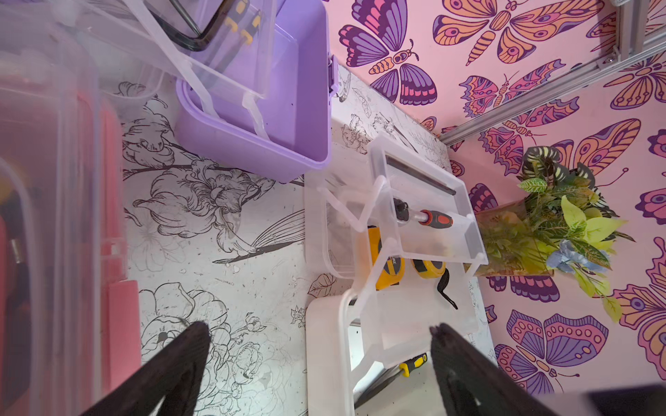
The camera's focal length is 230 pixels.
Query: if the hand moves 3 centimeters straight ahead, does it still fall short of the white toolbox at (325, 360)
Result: yes
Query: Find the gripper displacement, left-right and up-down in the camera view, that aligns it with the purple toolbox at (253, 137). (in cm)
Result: 6.0 centimeters left, then 4.4 centimeters up
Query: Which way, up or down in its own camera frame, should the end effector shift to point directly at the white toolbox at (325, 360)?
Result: down
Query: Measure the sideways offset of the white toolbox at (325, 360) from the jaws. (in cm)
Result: 0.3 centimeters right
